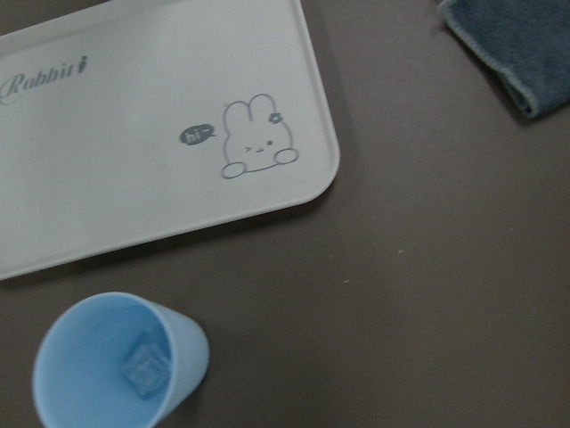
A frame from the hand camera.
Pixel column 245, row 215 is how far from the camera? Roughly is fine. Looks like 295 mm.
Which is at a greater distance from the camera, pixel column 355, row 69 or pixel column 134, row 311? Pixel column 355, row 69 is deeper.
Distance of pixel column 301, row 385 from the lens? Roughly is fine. Depth: 268 mm.
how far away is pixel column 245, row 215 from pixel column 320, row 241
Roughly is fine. Somewhere around 56 mm.
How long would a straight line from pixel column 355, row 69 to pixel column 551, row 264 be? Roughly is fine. It's about 196 mm.
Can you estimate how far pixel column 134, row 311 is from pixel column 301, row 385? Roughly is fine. Just about 116 mm.
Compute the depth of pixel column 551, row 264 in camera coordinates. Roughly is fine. 267 mm, roughly.
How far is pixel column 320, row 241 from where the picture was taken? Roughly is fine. Somewhere near 291 mm.
